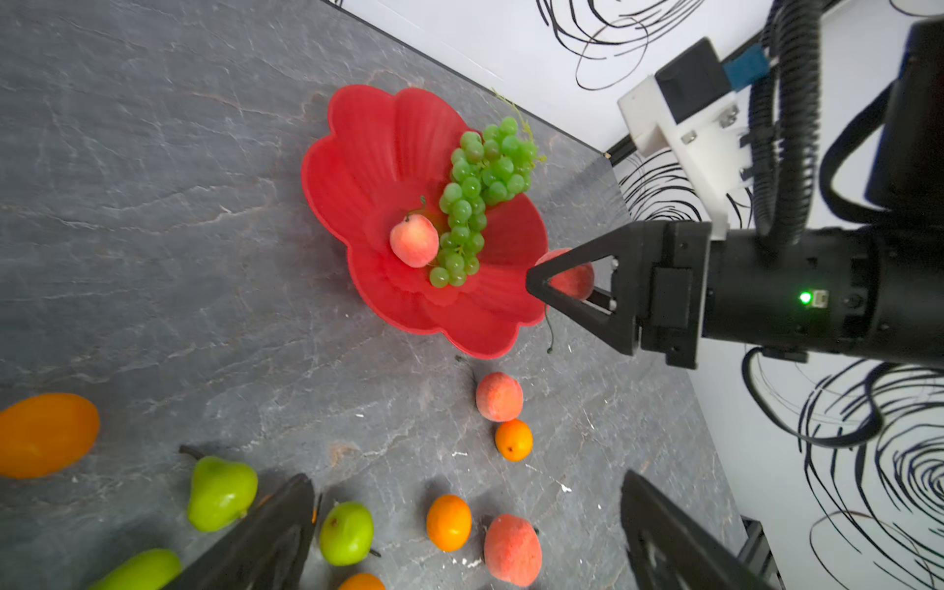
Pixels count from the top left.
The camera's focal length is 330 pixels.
In the wrist camera view, aligning the jaws with the green apple at (345, 539) takes a move of 0.070 meters left and 0.112 meters down.
Of the pear at (224, 484) and the red scalloped fruit bowl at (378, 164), the fingers are closer to the pear.
To center on the peach at (513, 545), the arm must translate right.
The along-axis distance from the fingertips to the green apple at (345, 539) works out to 0.048 meters.
